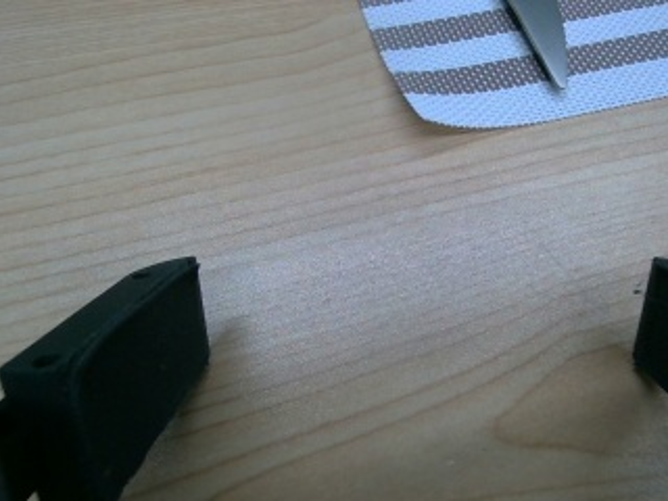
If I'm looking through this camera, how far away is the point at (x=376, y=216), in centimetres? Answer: Around 11.3 centimetres.
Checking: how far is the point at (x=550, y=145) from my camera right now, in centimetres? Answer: Around 11.7 centimetres.
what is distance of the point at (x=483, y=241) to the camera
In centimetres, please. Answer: 10.7 centimetres, roughly.
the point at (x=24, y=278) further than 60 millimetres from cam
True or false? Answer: True.
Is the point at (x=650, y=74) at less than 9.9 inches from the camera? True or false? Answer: True.
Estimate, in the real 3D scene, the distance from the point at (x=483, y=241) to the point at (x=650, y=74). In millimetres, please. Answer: About 79 millimetres, straight-line.
